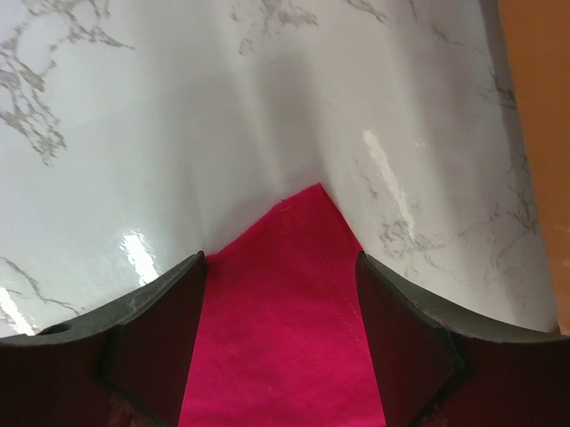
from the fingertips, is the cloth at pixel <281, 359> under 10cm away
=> Yes
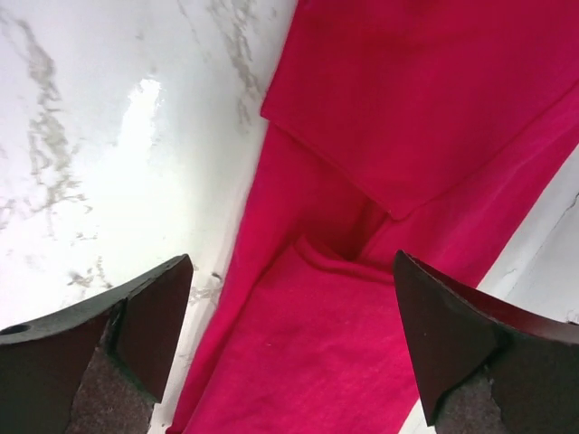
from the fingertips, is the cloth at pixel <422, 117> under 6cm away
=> No
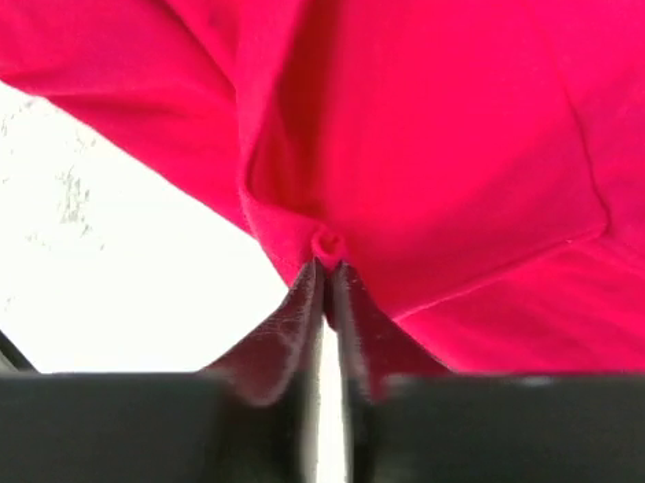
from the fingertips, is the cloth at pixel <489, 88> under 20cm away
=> Yes
